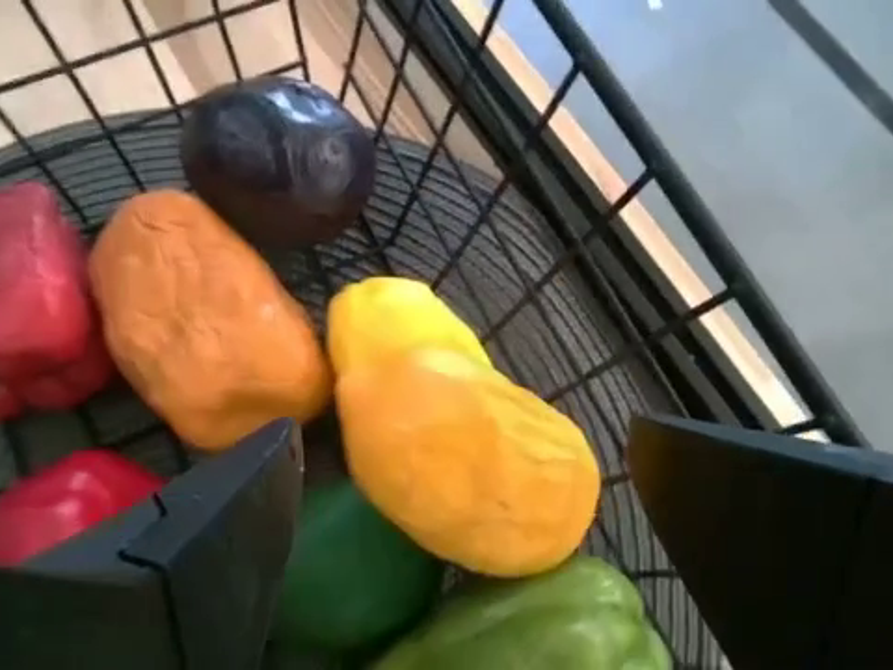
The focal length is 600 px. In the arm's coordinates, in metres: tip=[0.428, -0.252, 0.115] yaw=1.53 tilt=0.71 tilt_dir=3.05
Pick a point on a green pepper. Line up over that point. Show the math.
Green pepper: at (559, 620)
Spot straight below the gripper: (450, 466)
Error right in the picture: about 0.028 m
Error up in the picture: about -0.035 m
Picture right, in the arm's axes = (cos(yaw), sin(yaw)) = (cos(1.53), sin(1.53)) = (0.041, 0.999)
Picture up, in the arm's axes = (-sin(yaw), cos(yaw)) = (-0.999, 0.041)
Move = error right * picture right + error up * picture up = 0.028 * (0.041, 0.999) + (-0.035) * (-0.999, 0.041) = (0.036, 0.027) m
Goal = tip + move = (0.428, -0.252) + (0.036, 0.027) = (0.464, -0.225) m
Length of the move = sqrt(0.036^2 + 0.027^2) = 0.045 m
Already lined up (within 0.02 m)? 0.045 >= 0.02, so no
